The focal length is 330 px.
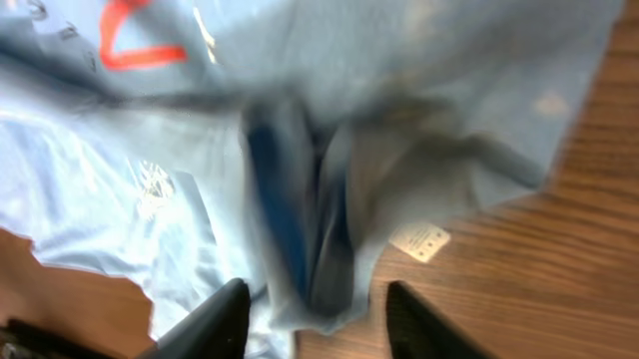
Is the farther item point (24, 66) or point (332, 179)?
point (24, 66)

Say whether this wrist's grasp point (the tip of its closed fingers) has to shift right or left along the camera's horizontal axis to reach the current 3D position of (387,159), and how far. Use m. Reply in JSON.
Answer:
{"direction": "right", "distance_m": 0.034}

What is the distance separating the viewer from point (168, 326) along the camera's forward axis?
0.31 m

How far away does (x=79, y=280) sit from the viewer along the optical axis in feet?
1.16

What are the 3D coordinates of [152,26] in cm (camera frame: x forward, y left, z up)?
(15.8, 8.1, 7.5)

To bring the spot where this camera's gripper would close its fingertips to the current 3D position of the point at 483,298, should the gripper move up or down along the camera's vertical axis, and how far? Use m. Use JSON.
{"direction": "down", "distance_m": 0.034}

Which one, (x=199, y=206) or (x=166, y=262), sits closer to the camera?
(x=199, y=206)

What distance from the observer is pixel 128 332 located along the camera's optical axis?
38.2 centimetres

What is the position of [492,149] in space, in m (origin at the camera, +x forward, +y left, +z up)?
(0.140, -0.076, 0.013)

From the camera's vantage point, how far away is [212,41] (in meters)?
0.16

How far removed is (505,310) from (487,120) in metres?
0.12

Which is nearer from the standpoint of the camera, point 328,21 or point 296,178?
point 328,21

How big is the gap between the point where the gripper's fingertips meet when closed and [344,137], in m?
0.08

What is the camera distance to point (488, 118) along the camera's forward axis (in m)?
0.13

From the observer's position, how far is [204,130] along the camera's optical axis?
17.5cm

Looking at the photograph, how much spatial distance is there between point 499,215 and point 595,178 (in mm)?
40

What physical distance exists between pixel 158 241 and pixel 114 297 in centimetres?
15.4

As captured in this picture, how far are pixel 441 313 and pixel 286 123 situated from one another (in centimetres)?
15.1

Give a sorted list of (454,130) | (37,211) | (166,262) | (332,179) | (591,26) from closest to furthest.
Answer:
(591,26) → (454,130) → (332,179) → (166,262) → (37,211)

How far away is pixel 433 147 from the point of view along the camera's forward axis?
5.78 inches

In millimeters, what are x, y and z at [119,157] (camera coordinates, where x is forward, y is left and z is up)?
(219, 134, 14)

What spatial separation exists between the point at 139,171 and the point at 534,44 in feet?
0.75

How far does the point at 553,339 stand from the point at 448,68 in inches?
6.61

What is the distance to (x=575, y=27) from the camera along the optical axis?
112 mm

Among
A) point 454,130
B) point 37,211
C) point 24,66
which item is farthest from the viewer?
point 37,211

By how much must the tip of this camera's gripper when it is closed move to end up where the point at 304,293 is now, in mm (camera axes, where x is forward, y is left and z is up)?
(102, 8, -36)

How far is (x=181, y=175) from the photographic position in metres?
0.20
